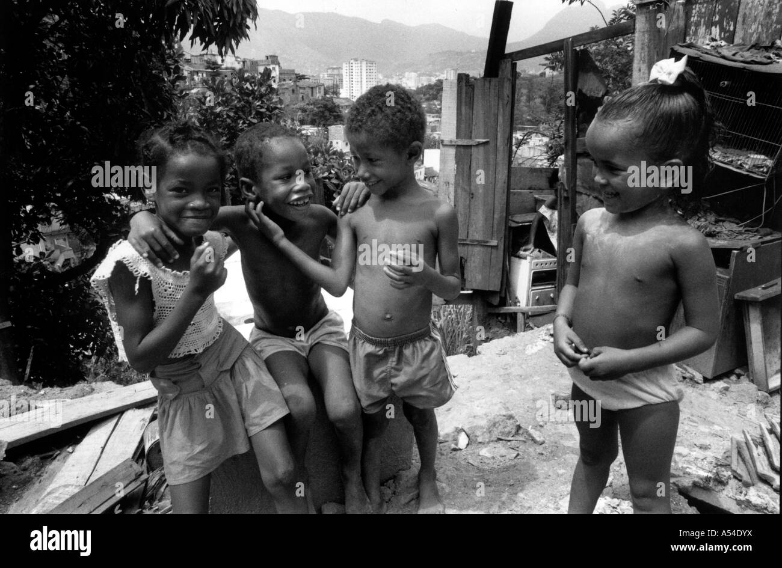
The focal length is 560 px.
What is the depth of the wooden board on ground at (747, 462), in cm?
298.4
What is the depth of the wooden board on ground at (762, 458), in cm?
289.8
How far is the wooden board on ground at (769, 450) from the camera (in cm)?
299.8
